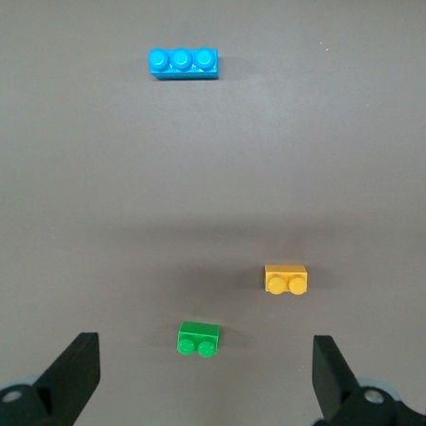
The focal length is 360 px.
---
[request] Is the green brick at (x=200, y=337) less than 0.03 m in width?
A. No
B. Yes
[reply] A
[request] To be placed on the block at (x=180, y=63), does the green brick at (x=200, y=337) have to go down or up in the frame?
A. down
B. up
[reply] B
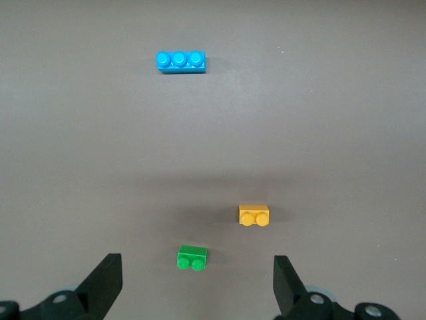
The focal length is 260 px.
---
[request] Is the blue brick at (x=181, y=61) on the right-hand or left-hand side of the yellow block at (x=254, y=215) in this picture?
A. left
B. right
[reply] A
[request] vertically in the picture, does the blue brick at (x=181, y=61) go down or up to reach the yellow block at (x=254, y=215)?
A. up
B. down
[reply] B
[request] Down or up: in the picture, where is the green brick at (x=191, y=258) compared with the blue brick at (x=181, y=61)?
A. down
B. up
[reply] A
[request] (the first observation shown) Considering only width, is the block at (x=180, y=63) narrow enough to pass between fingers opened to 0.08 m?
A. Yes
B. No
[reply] A
